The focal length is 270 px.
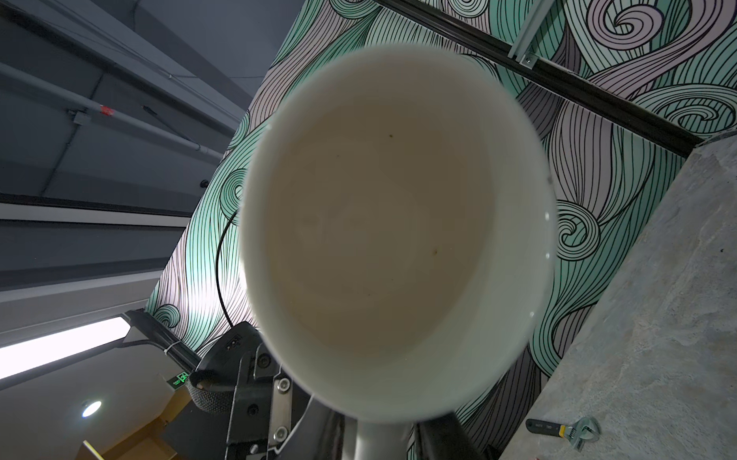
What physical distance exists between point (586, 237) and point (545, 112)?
0.273 m

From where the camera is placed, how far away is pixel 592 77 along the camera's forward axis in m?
0.526

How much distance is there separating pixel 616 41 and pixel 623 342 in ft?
1.551

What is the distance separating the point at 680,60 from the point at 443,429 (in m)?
0.671

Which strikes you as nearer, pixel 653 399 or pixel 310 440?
pixel 310 440

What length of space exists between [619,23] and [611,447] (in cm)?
59.6

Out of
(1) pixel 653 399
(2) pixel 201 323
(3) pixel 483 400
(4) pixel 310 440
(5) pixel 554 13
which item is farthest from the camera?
(2) pixel 201 323

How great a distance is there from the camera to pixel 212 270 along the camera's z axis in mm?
723

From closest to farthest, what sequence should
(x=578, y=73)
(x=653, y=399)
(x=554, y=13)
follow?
(x=653, y=399) → (x=554, y=13) → (x=578, y=73)

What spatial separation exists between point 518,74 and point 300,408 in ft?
2.281

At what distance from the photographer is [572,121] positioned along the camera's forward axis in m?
0.577

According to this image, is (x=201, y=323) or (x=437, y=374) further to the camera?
(x=201, y=323)

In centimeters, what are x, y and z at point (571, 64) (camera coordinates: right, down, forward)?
(41.3, -31.4, 52.7)

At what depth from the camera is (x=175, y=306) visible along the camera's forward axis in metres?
0.748

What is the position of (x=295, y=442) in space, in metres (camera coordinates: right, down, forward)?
(-0.017, 0.046, 0.063)

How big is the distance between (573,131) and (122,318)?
114.9cm

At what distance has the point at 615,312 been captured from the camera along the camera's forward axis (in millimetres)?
465

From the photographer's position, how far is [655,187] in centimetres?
54.4

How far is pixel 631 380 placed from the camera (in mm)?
371

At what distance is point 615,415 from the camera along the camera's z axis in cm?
36.5

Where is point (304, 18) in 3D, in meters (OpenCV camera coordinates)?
(-0.166, -0.514, 0.688)

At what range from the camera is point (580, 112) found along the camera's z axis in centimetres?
57.4

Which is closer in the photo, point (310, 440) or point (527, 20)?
point (310, 440)
